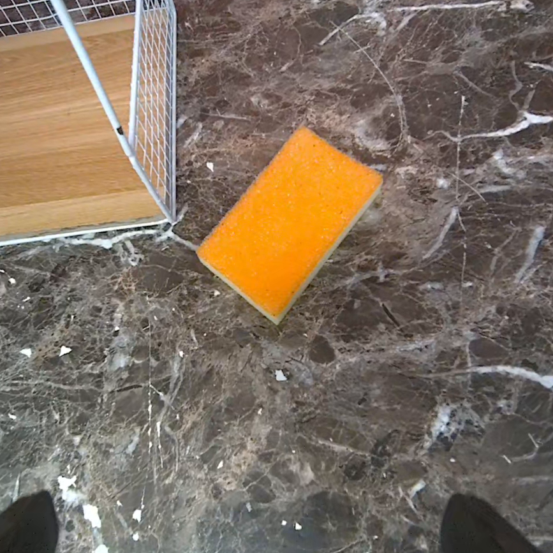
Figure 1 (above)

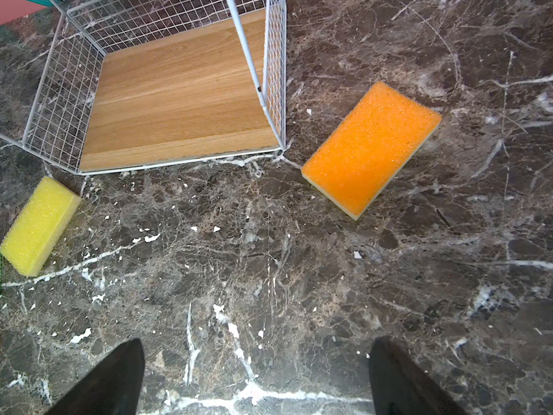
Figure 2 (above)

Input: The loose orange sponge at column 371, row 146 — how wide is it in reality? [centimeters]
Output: 6.9
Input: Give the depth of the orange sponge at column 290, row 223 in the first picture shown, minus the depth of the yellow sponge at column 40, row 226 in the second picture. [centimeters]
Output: -8.2
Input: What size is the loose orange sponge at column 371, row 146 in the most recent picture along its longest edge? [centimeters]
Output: 11.9
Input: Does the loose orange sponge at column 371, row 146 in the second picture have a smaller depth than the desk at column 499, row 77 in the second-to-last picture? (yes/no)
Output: yes
